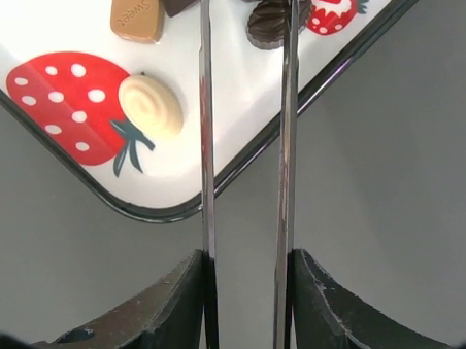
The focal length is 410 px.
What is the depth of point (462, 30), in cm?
20.4
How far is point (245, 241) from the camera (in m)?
0.240
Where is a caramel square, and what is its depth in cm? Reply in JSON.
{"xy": [138, 12], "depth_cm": 20.8}
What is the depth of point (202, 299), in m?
0.129
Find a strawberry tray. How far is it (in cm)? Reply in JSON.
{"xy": [24, 19], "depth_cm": 21.7}
